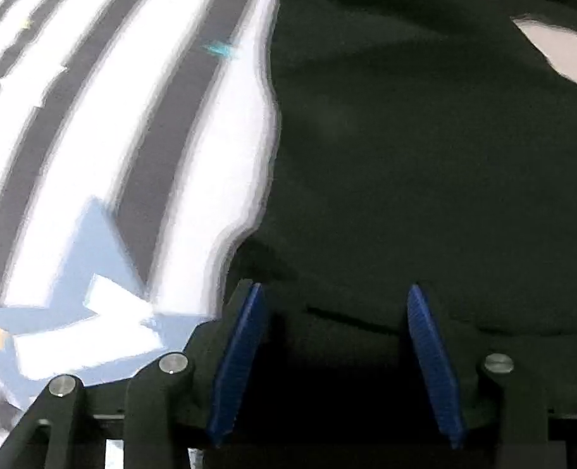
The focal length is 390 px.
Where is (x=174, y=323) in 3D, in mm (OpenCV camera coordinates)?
(-54, 43, 176)

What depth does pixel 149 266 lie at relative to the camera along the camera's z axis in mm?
188

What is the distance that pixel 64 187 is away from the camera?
208 millimetres

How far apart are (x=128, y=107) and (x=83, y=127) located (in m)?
0.034

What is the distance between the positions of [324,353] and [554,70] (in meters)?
0.227

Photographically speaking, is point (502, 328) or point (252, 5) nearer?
point (502, 328)

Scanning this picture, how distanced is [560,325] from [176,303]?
6.70 inches

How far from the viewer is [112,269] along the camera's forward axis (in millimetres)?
189

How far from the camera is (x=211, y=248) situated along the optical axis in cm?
18.9

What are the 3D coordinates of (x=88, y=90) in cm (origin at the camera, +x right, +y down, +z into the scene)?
(-14.3, -9.5, 23.4)

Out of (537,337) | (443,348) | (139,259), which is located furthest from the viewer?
(139,259)

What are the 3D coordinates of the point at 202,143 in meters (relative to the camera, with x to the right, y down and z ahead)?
(-0.049, -0.049, 0.211)

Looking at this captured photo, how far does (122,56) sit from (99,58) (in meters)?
0.021

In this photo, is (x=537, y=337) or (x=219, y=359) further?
(x=537, y=337)

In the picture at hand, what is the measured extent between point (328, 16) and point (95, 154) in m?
0.167

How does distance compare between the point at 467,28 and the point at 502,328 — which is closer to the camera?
the point at 502,328

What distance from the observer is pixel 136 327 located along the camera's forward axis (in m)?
0.177

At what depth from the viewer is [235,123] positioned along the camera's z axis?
0.215m

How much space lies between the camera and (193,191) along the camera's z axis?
0.658ft

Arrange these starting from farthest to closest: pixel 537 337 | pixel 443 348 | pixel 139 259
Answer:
pixel 139 259, pixel 537 337, pixel 443 348

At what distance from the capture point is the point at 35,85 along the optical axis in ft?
0.796

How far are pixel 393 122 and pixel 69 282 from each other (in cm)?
18.7

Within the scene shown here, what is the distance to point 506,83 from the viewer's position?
0.599 ft
